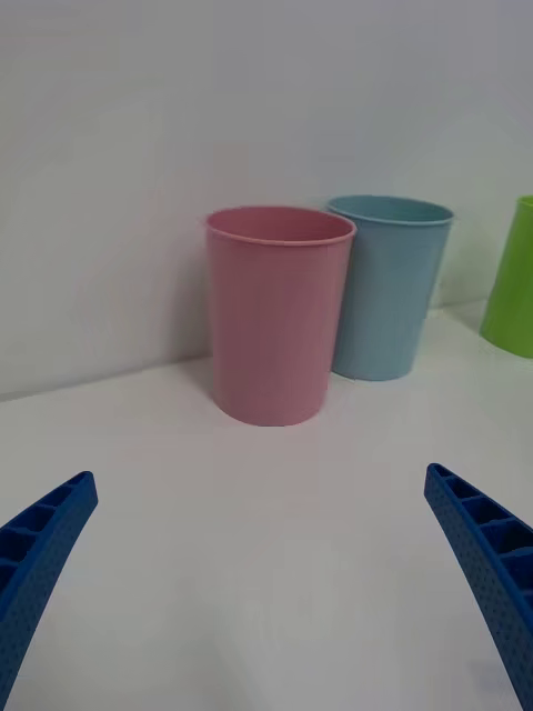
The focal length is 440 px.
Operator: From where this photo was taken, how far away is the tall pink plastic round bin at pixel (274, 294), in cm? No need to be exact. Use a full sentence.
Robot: The distance from the camera to the tall pink plastic round bin at pixel (274, 294) is 43 cm.
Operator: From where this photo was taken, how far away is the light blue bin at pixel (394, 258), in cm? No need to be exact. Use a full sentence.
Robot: The distance from the camera to the light blue bin at pixel (394, 258) is 51 cm.
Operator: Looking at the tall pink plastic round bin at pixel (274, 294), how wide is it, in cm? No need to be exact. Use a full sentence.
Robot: The tall pink plastic round bin at pixel (274, 294) is approximately 14 cm in width.
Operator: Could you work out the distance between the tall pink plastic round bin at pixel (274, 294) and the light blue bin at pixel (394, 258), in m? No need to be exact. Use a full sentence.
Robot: The segment joining the tall pink plastic round bin at pixel (274, 294) and the light blue bin at pixel (394, 258) has a length of 0.17 m.
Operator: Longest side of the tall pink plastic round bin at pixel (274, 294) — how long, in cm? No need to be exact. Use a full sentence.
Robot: Measured along its longest side, the tall pink plastic round bin at pixel (274, 294) is about 27 cm.
